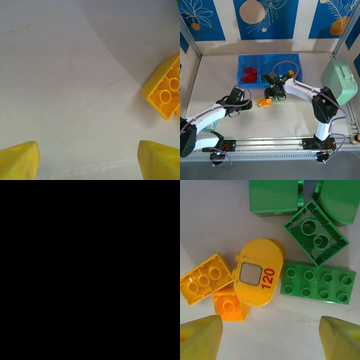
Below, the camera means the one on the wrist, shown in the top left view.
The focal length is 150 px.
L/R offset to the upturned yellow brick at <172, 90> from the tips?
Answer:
right: 79 millimeters
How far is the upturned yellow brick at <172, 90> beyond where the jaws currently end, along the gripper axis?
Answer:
about 58 millimeters
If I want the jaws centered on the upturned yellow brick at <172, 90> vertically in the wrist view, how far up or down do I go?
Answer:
up: 13 millimeters
